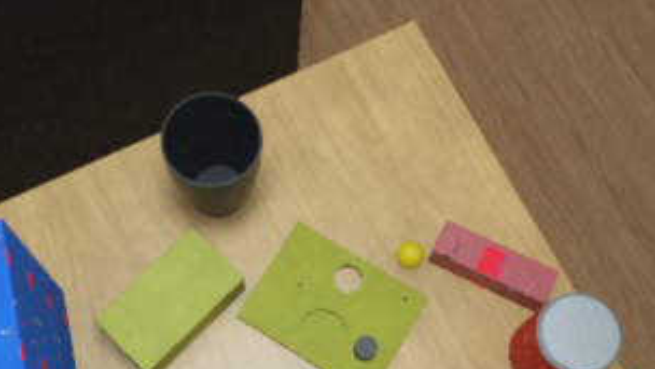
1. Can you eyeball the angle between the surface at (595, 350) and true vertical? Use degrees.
90 degrees
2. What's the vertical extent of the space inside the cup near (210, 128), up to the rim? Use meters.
0.13m
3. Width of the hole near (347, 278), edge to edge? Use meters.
0.03m
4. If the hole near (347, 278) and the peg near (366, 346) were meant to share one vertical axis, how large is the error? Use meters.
0.07m
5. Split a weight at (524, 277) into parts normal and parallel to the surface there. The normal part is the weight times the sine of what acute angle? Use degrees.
89 degrees
